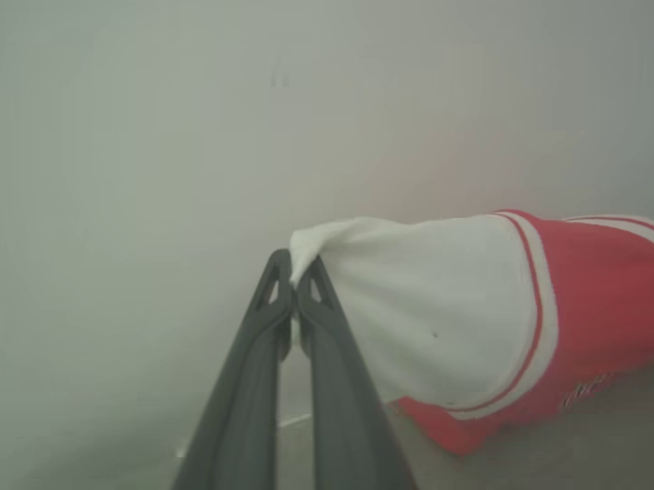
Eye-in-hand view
Figure out whether the surface at (106, 91) or the surface at (627, 88) is nearer the camera. Answer in JSON.
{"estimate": "surface at (106, 91)"}
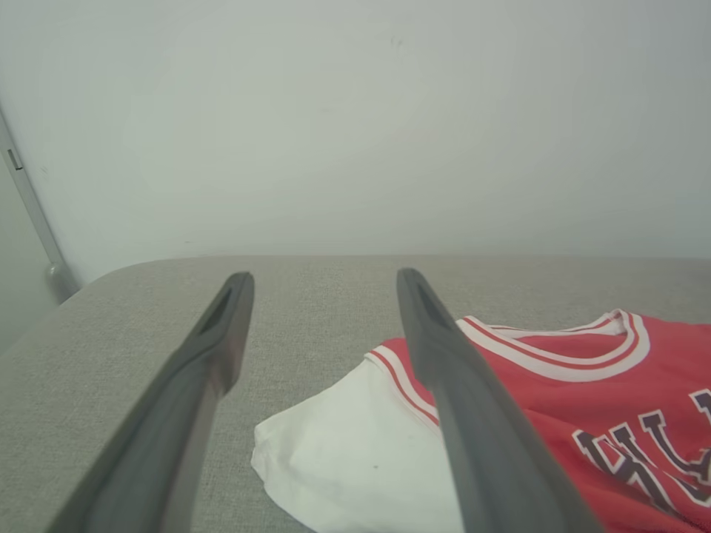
Figure out whether the surface at (397, 38) or the garment at (536, 386) is nearer the camera. Answer in JSON.
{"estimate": "garment at (536, 386)"}
